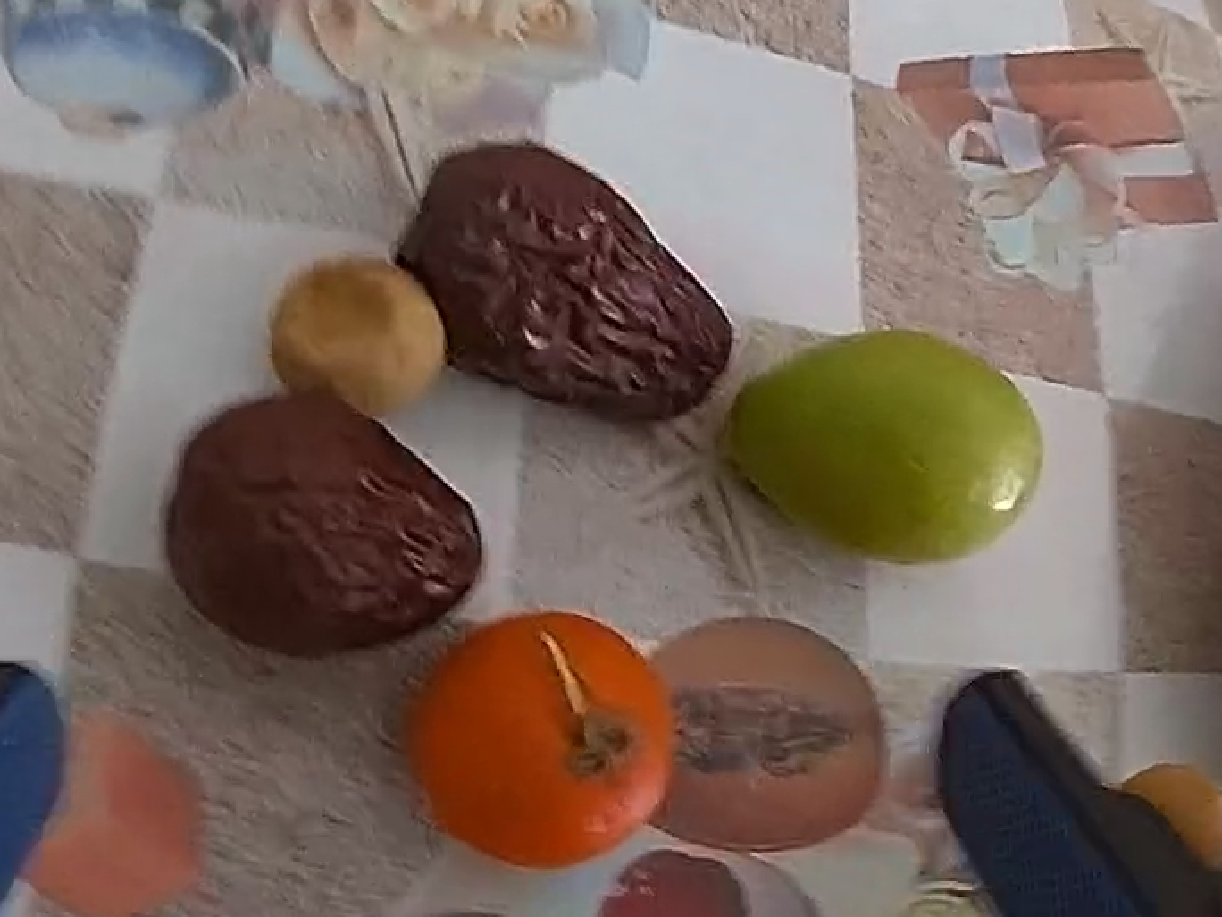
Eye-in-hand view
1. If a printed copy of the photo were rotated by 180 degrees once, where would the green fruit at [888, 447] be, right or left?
left
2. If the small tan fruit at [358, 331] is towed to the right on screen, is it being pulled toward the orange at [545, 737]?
yes
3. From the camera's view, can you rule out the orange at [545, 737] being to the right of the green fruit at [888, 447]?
yes
